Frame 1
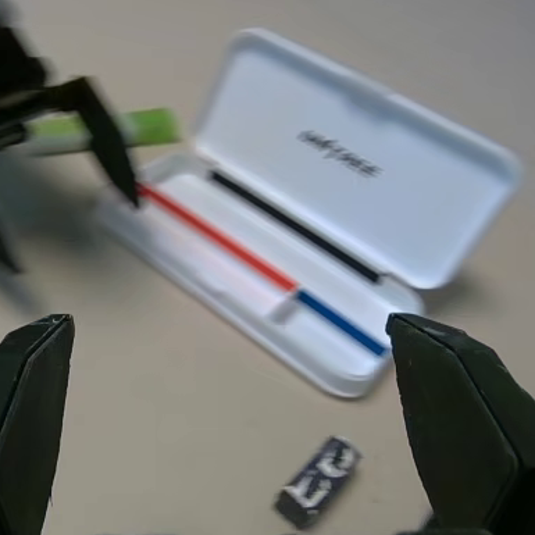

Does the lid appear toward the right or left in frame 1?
right
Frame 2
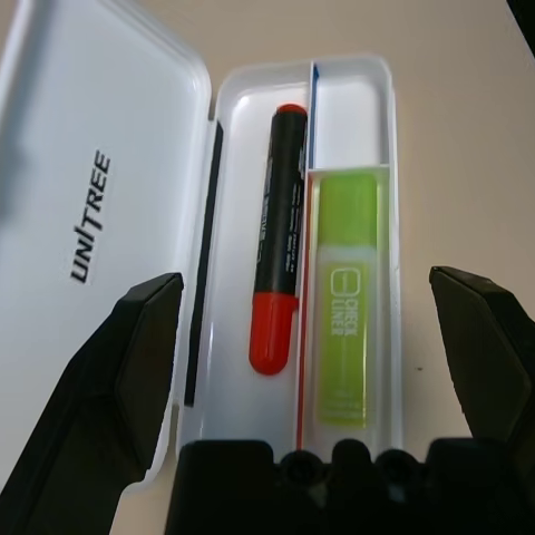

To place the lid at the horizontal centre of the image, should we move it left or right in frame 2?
left
